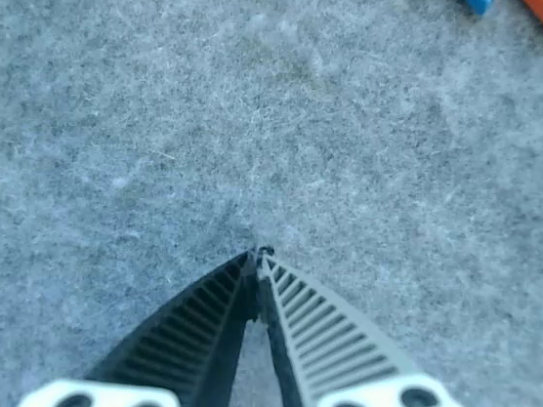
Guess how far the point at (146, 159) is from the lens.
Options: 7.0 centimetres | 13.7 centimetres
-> 13.7 centimetres
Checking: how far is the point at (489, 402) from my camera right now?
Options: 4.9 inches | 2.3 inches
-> 4.9 inches
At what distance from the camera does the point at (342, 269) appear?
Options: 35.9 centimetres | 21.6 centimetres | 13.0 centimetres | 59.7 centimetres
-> 13.0 centimetres
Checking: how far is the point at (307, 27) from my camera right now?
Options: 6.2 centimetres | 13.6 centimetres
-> 13.6 centimetres
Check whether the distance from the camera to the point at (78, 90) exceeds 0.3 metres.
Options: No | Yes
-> No
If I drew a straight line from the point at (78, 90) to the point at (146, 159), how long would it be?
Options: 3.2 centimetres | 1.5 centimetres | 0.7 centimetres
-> 3.2 centimetres
